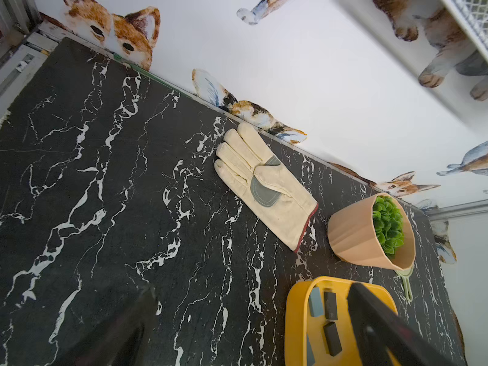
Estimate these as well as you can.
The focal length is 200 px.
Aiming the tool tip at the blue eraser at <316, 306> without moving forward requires twelve centimetres right and twenty-eight centimetres down.
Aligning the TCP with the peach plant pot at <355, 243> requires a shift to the right.
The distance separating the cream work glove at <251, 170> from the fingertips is thirty-two centimetres.
